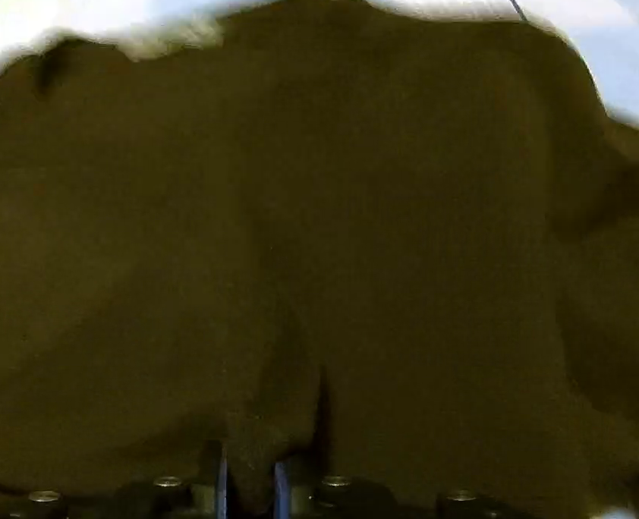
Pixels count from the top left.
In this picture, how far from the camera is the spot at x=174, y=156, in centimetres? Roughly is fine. 21cm
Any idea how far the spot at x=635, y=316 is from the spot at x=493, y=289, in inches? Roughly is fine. 2in
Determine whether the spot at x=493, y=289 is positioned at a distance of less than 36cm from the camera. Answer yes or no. Yes
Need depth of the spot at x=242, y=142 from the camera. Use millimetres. 216mm
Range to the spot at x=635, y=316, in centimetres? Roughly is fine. 17cm
